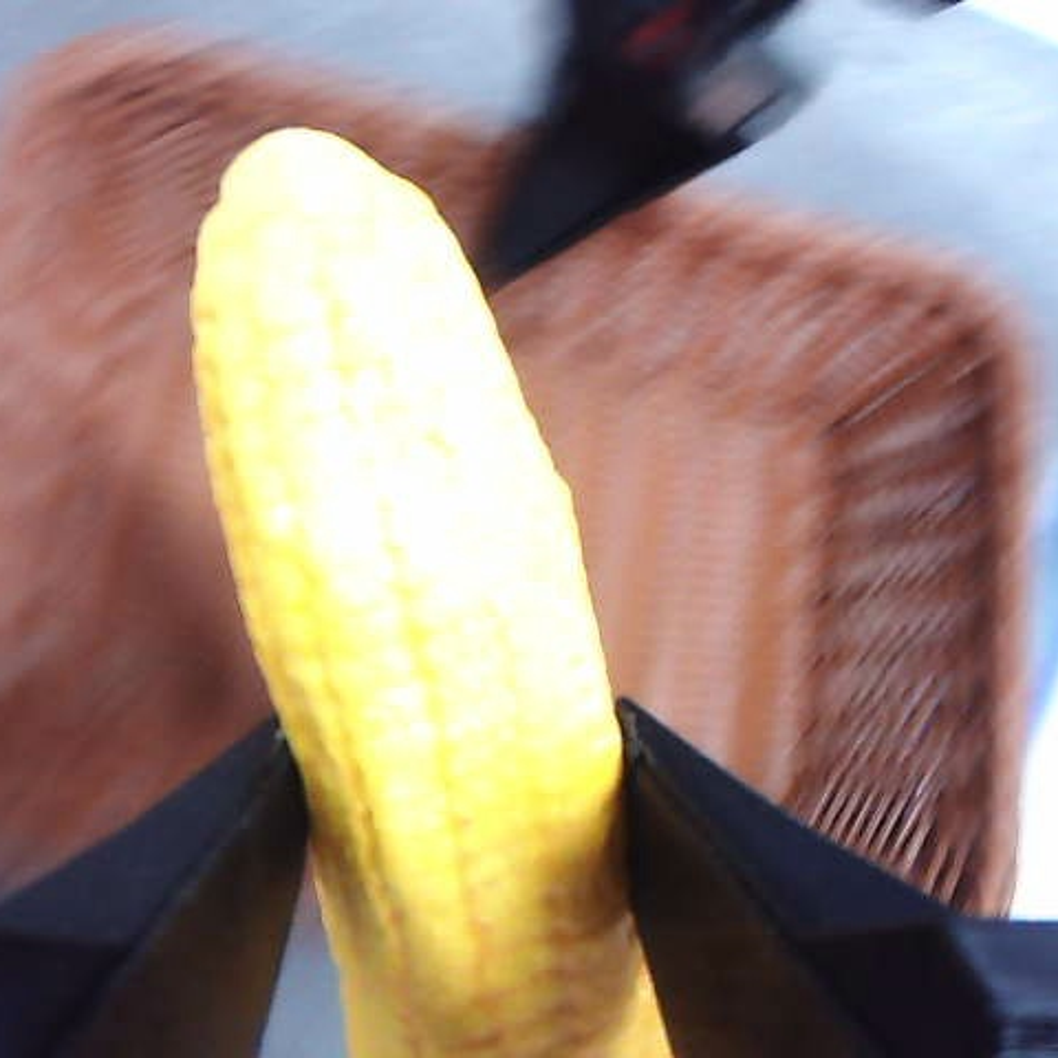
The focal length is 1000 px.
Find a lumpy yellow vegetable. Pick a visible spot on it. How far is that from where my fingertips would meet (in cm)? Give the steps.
Where the fingertips would meet: at (461, 732), depth ≈ 13.3 cm
Lumpy yellow vegetable: at (402, 596), depth ≈ 9.6 cm
Forward = object depth − fingertip depth = 9.6 − 13.3 = -3.7 cm
Right of the fingertips ≈ -0.6 cm
Down from the fingertips ≈ -2.1 cm
Distance = √(forward² + right² + down²) = √((-3.7)² + (-0.6)² + (-2.1)²) = 4.3 cm
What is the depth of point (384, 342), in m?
0.097
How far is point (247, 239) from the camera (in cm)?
9.9
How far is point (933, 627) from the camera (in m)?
0.279
